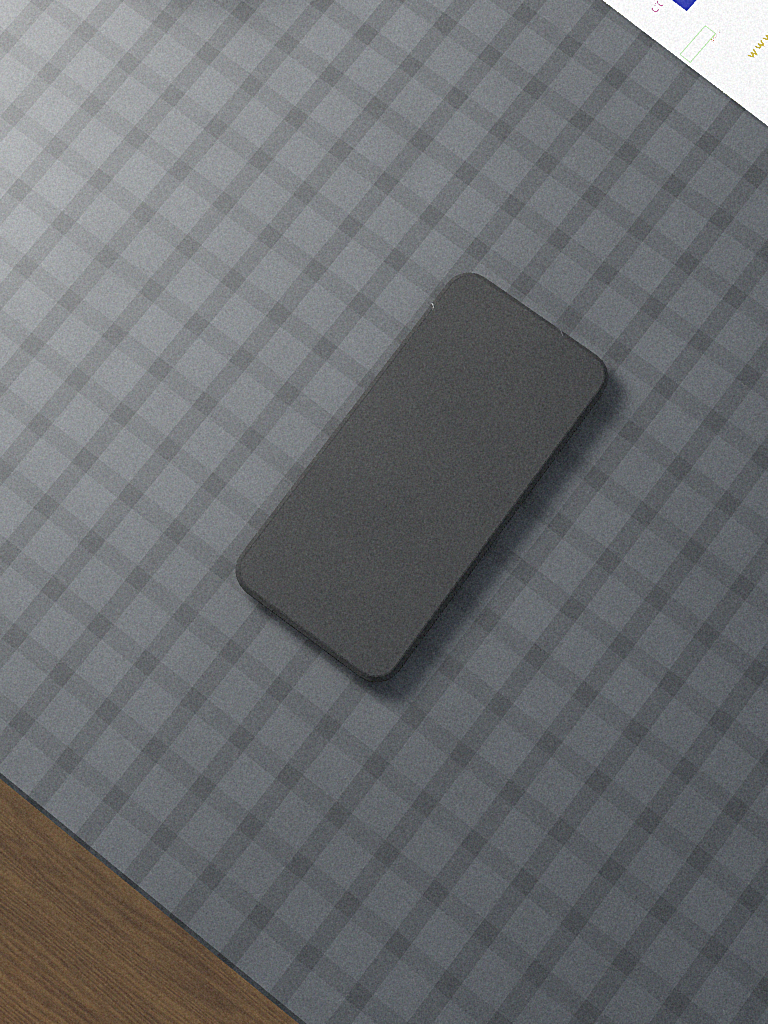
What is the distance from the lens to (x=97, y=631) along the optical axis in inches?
21.56

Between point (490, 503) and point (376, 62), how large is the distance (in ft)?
0.589

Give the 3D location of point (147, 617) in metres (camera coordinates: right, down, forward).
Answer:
(-0.085, 0.038, 0.548)

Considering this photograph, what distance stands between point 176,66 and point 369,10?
7.8 centimetres

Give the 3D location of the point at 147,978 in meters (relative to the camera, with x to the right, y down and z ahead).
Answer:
(-0.190, 0.375, 1.223)

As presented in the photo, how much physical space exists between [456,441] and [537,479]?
32 mm

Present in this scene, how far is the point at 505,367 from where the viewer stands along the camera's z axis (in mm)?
555

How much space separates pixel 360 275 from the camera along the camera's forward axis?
0.570m

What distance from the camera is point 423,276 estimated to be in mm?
570

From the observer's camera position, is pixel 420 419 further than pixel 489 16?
No

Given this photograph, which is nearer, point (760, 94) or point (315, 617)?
point (315, 617)

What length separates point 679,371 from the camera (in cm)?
56.2

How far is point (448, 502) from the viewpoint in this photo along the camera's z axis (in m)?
0.546

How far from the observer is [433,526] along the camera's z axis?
54.4 centimetres

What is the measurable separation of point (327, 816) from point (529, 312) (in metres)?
0.196

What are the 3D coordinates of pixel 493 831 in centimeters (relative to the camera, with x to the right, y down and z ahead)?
(3.8, 11.2, 53.3)

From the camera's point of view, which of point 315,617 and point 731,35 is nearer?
point 315,617

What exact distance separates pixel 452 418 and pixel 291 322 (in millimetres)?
72

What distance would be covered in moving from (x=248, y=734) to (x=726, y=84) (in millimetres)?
304

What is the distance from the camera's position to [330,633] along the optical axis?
0.538 m

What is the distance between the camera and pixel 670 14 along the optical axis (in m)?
0.587
